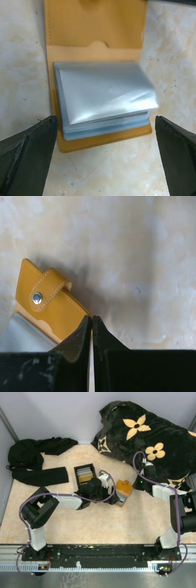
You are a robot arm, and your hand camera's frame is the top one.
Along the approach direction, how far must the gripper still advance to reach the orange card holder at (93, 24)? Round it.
3 inches along the approach axis.

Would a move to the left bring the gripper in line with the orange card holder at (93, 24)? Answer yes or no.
yes

